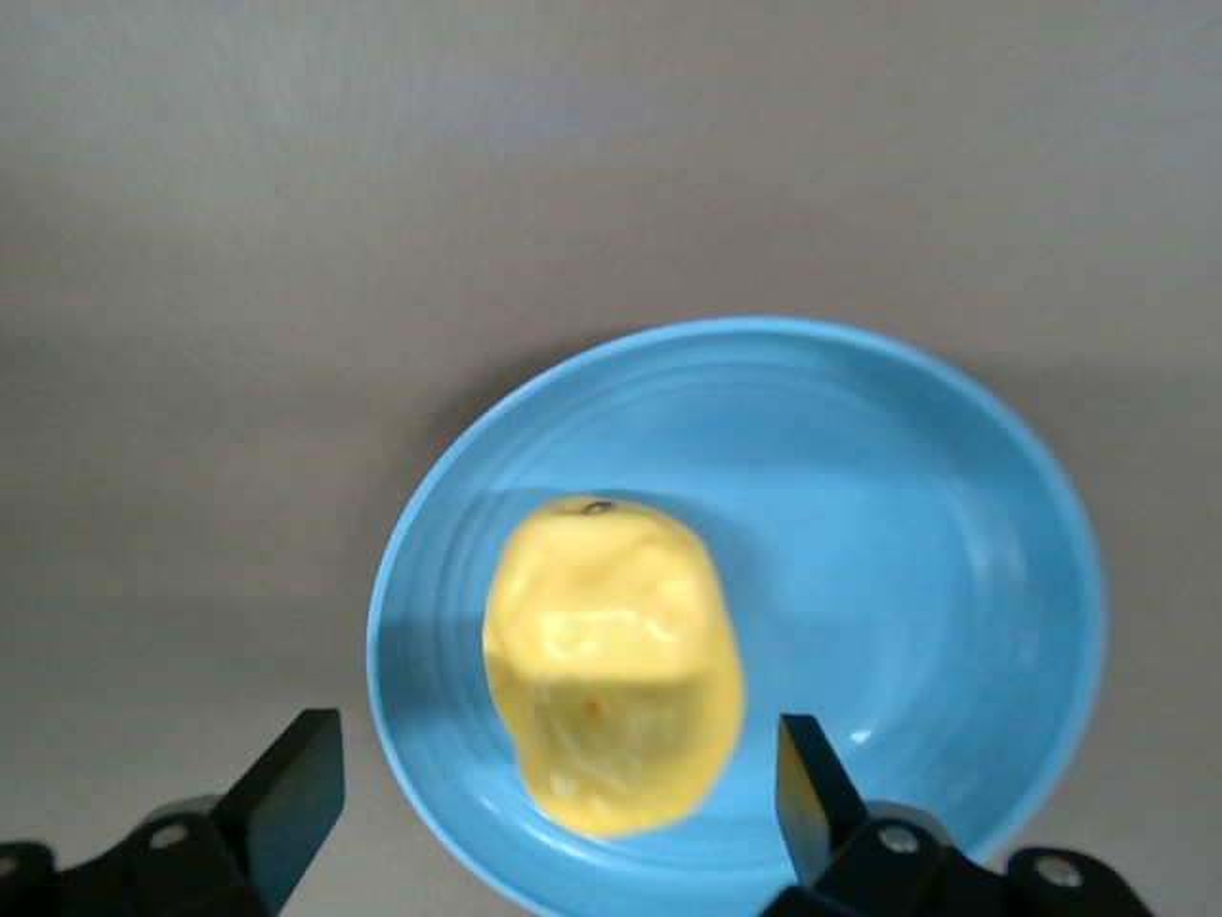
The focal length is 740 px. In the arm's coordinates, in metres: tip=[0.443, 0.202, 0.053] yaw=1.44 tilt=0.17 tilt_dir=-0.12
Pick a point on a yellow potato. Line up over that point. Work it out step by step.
Yellow potato: at (613, 667)
Where the gripper would land: (568, 713)
Gap right in the image ≈ 0.011 m
Gap up in the image ≈ 0.011 m
Image right, in the arm's axes = (cos(yaw), sin(yaw)) = (cos(1.44), sin(1.44)) = (0.130, 0.991)
Image up, in the arm's axes = (-sin(yaw), cos(yaw)) = (-0.991, 0.130)
Move = gap right · image right + gap up · image up = 0.011 · (0.130, 0.991) + 0.011 · (-0.991, 0.130) = (-0.009, 0.012) m
New position = tip + move = (0.443, 0.202) + (-0.009, 0.012) = (0.434, 0.214) m
Distance to move = √((-0.009)² + 0.012²) = 0.015 m
Lined up to begin with (within 0.02 m)? 0.015 < 0.02, so yes
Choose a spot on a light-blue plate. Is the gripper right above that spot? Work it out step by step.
Light-blue plate: at (892, 530)
Where the gripper would land: (568, 713)
Gap right in the image ≈ 0.090 m
Gap up in the image ≈ 0.026 m
Image right, in the arm's axes = (cos(yaw), sin(yaw)) = (cos(1.44), sin(1.44)) = (0.130, 0.991)
Image up, in the arm's axes = (-sin(yaw), cos(yaw)) = (-0.991, 0.130)
Move = gap right · image right + gap up · image up = 0.090 · (0.130, 0.991) + 0.026 · (-0.991, 0.130) = (-0.014, 0.093) m
New position = tip + move = (0.443, 0.202) + (-0.014, 0.093) = (0.429, 0.295) m
Distance to move = √((-0.014)² + 0.093²) = 0.094 m
Lined up (within 0.02 m)? 0.094 ≥ 0.02, so no
